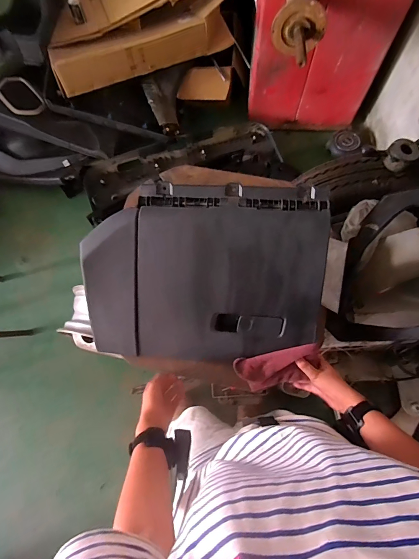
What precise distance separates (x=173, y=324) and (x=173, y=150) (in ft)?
3.826

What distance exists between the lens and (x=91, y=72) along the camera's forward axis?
128.9 cm

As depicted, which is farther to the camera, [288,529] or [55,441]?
[55,441]

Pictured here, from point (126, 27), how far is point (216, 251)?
1270mm

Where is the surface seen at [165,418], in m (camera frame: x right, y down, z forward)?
(-0.083, 0.258, 0.603)

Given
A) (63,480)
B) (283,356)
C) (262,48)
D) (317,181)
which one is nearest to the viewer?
(283,356)

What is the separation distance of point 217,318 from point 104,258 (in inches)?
9.77

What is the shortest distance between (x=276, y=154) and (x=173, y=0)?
0.760m

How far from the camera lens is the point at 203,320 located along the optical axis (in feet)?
2.107

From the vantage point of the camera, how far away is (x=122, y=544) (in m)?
0.305

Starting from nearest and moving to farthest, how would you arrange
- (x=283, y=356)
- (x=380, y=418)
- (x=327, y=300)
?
(x=380, y=418), (x=283, y=356), (x=327, y=300)

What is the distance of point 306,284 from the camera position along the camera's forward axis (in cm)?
57.8

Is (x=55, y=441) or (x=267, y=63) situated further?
(x=267, y=63)

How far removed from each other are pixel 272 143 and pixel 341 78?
0.410 metres

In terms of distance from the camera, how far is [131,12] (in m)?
1.222

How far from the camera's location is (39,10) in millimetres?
1129

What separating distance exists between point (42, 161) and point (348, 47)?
5.082 ft

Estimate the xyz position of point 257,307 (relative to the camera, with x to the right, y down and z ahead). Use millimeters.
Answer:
(93, 52, 614)

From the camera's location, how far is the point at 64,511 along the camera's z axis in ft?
3.686

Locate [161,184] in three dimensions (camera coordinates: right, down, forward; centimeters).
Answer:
(-8.9, -17.7, 58.5)

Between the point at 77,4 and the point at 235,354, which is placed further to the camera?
the point at 77,4

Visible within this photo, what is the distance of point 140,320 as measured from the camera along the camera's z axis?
0.656m

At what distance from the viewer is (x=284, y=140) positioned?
172.6 centimetres
